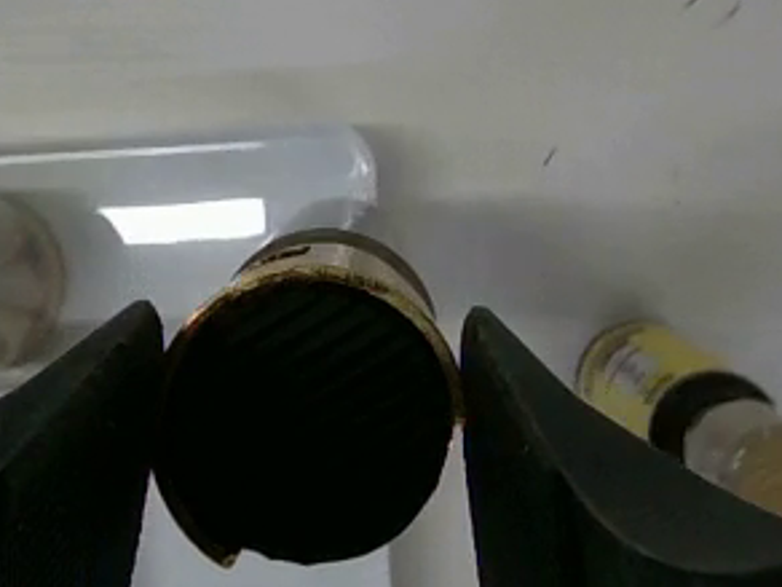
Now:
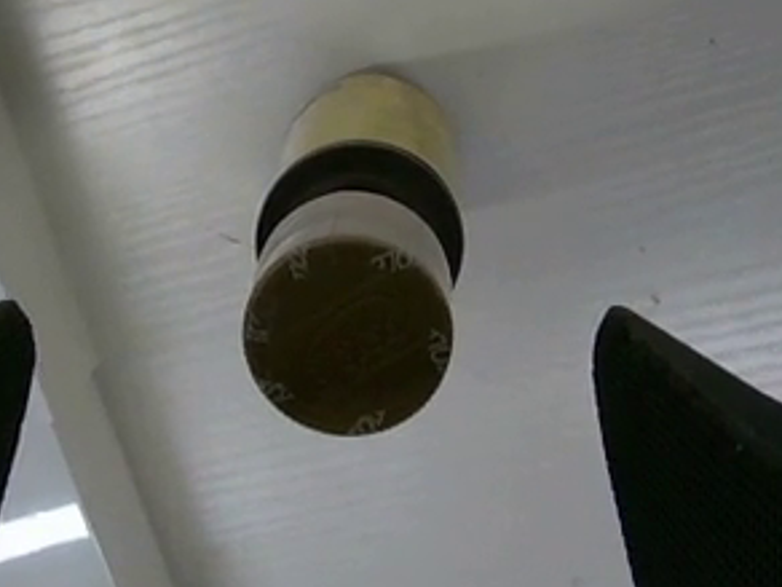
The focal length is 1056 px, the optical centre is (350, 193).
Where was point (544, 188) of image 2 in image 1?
hidden
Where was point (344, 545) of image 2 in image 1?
out of view
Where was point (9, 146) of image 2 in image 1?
hidden
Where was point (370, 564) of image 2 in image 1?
out of view
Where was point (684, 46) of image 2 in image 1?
out of view
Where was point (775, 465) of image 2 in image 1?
on the gripper
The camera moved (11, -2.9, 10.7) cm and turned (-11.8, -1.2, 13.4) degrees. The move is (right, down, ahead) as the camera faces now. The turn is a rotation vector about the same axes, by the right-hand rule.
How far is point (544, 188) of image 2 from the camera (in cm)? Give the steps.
Match in image 1: hidden, so can't triangulate
Depth by eye ≈ 28.4 cm
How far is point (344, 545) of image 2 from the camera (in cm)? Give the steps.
Match in image 1: out of view, so can't triangulate
Depth by eye ≈ 30.7 cm
